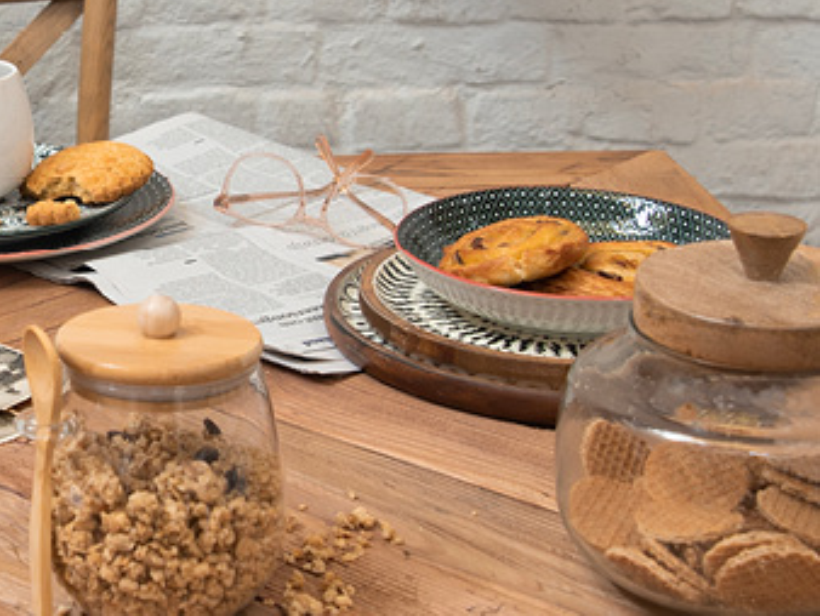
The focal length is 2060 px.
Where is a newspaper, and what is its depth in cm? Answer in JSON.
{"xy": [231, 246], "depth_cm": 141.6}
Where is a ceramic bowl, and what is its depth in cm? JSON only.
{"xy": [549, 202], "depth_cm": 134.9}
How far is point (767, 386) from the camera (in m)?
0.94
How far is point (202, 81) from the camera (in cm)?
222.8
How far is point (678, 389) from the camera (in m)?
0.96
